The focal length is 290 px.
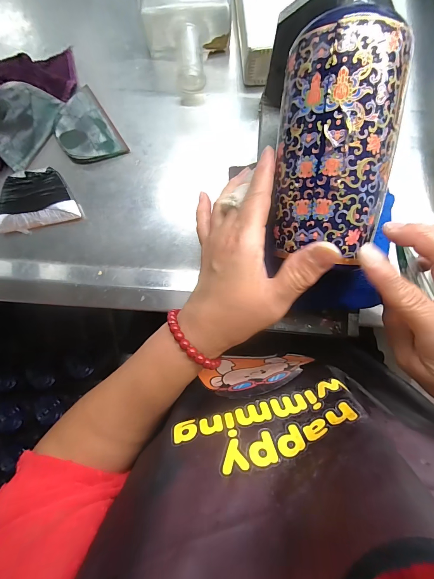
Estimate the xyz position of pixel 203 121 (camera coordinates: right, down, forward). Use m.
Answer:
(-0.015, -0.185, 0.324)

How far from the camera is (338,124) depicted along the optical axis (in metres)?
0.184

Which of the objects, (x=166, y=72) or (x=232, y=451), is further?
(x=166, y=72)

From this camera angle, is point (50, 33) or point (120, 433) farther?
point (50, 33)

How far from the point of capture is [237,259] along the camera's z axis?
0.203 m

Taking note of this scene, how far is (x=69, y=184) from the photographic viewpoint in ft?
1.046

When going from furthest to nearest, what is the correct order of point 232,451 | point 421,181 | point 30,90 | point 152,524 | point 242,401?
point 421,181
point 30,90
point 242,401
point 232,451
point 152,524

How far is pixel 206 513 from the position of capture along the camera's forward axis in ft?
0.533

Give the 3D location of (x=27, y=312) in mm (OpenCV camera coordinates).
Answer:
(-505, 62, 796)

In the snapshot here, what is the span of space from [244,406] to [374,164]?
0.635ft

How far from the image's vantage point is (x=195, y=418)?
0.743ft

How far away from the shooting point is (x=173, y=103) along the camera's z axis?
326mm

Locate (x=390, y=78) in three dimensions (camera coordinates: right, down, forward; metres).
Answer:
(0.107, -0.130, 0.179)

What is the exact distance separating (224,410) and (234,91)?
0.327 metres

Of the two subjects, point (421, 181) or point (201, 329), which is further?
point (421, 181)

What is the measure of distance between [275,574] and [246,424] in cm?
8.5

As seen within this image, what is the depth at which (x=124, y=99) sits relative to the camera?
32.7 cm

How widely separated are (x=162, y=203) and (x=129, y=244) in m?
0.056

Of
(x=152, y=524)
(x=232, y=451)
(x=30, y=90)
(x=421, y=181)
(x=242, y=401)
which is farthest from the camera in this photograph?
(x=421, y=181)

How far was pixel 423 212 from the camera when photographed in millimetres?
333

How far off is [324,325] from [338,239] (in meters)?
0.116

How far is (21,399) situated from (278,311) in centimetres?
83.2

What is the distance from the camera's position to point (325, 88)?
0.604 feet
